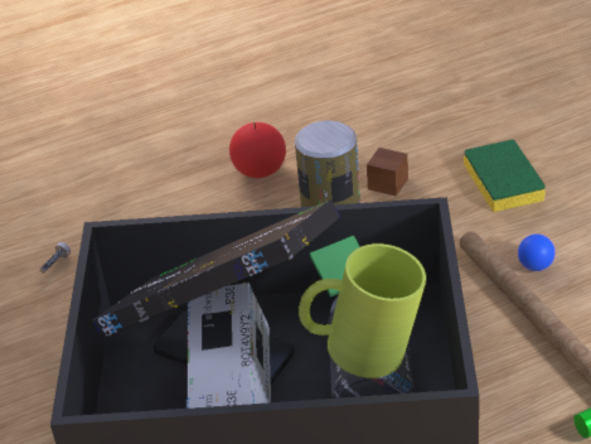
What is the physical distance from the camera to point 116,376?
1.437 metres

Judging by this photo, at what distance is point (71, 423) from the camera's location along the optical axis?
4.029 ft

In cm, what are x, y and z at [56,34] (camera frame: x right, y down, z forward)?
(-36.1, -28.2, 201.9)

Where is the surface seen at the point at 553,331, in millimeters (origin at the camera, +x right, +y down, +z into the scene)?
(278, 117, 1408)

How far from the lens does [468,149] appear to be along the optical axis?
1672 mm

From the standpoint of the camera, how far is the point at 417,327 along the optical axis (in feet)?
4.786

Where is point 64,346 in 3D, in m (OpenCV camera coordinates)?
(-0.228, 0.123, 1.310)

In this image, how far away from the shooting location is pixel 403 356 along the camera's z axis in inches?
52.44

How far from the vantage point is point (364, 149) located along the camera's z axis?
5.678 feet

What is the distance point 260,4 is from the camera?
2.044 m

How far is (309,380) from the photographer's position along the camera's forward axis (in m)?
1.409

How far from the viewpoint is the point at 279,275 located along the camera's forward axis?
1.502 metres

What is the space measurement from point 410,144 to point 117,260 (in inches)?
17.78
